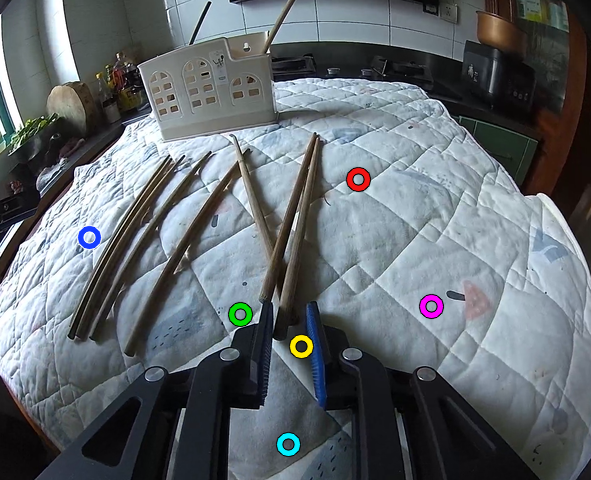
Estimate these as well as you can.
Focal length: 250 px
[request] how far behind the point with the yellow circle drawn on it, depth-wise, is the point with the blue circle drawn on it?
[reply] The point with the blue circle drawn on it is farther by 7.9 centimetres.
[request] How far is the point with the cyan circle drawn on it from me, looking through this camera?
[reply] Roughly 8.4 centimetres from the viewpoint.
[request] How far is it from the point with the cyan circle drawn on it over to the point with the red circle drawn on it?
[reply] Around 21.2 centimetres.
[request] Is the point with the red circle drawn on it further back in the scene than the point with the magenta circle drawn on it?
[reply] yes
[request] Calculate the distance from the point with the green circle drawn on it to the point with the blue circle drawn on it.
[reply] Roughly 21.0 centimetres in a straight line.
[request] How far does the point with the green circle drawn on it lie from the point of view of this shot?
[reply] The depth is 13.6 centimetres.
